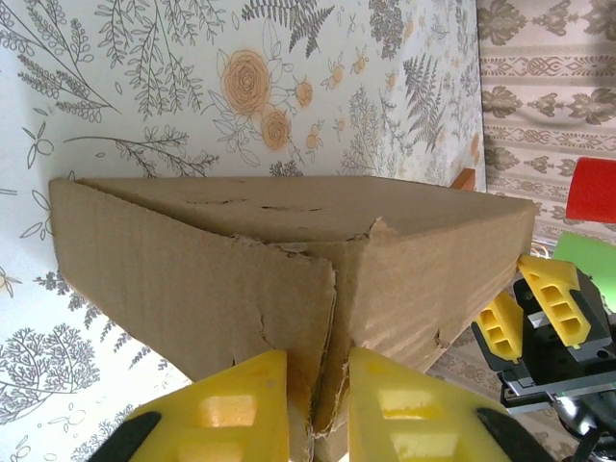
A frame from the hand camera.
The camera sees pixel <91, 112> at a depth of 176 mm.
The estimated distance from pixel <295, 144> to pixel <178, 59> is 112 mm.
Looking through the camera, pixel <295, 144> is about 294 mm away.
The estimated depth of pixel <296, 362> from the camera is 96 mm.
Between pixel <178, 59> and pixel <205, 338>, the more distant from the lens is pixel <178, 59>.
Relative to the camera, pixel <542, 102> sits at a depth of 588 mm.
